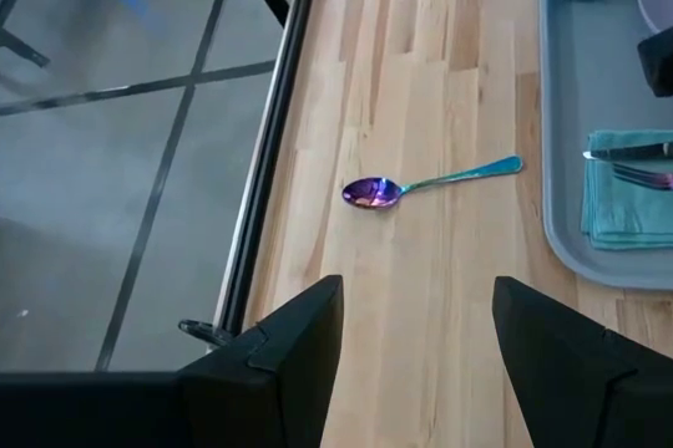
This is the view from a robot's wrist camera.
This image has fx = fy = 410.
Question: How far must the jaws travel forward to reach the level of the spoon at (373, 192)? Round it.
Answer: About 36 cm.

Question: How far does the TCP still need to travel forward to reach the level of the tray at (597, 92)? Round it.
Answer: About 37 cm.

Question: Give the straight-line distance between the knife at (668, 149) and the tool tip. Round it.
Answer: About 39 cm.

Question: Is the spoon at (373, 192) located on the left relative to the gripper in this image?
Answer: Yes.

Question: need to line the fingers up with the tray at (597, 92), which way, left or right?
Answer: Right.

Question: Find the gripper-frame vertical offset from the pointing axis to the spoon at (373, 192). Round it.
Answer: 7 cm down.

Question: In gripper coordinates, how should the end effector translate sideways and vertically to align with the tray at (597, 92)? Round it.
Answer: 22 cm right and 4 cm up.

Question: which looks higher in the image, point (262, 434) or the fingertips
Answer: The fingertips.

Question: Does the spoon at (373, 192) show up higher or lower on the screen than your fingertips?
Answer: Higher.

